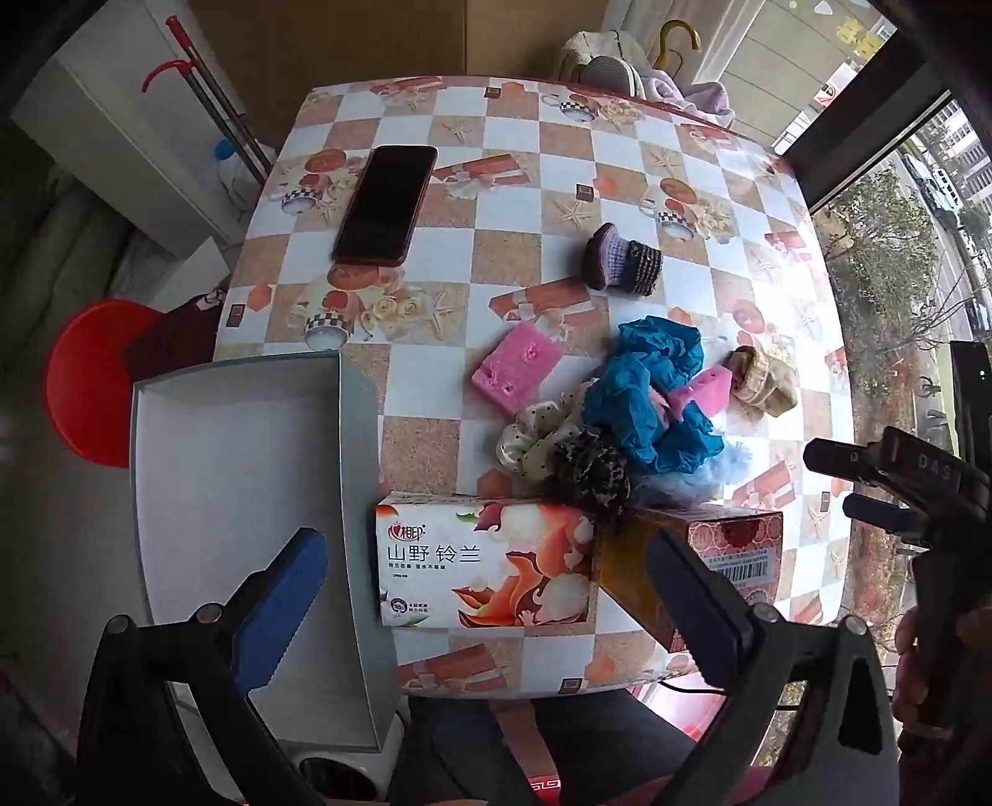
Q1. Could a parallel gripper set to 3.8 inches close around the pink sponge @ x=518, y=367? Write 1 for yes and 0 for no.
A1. 1

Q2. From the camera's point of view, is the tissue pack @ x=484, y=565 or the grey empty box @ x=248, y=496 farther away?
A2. The grey empty box

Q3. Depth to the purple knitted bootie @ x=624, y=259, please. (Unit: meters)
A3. 0.304 meters

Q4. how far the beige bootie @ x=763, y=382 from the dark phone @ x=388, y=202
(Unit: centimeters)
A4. 41.8 centimeters

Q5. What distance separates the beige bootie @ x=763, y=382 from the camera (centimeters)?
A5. 30.1 centimeters

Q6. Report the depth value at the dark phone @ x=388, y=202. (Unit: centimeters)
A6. 33.6 centimeters

